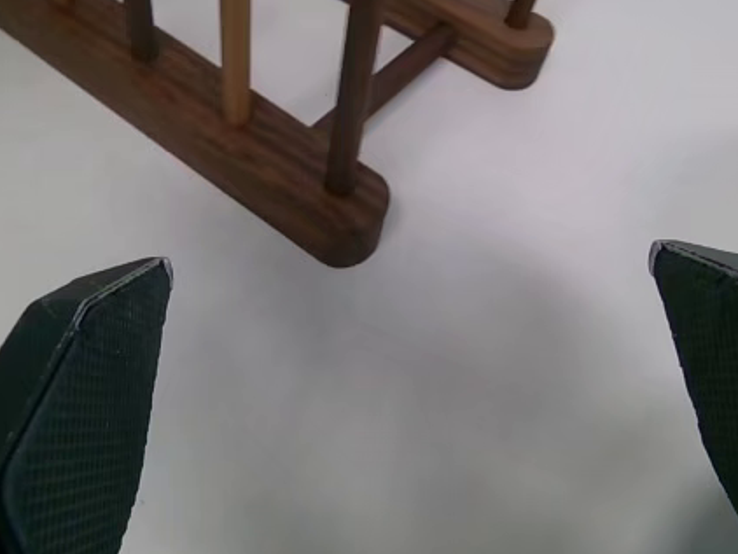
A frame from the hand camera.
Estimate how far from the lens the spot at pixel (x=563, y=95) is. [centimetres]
The depth is 24 centimetres.

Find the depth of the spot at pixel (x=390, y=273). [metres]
That's 0.19 metres.

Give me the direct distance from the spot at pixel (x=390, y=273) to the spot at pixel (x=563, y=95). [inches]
~4 inches

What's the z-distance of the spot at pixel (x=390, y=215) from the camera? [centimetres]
Estimated at 20 centimetres.

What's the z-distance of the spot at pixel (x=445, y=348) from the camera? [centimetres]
Depth: 18 centimetres.

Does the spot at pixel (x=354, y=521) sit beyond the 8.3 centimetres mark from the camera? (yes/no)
Yes.

